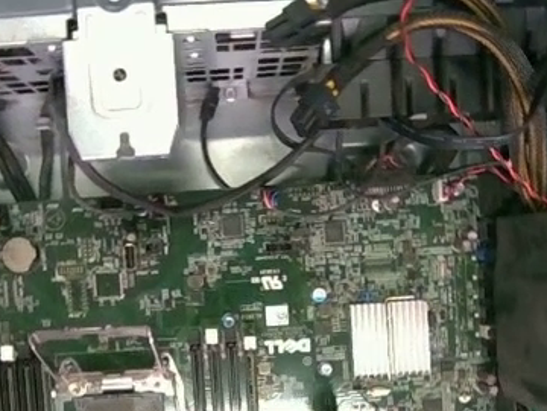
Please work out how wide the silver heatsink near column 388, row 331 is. Looks like 0.044 meters.
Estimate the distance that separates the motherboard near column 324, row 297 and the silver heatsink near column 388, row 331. Roughly 0.041 meters.
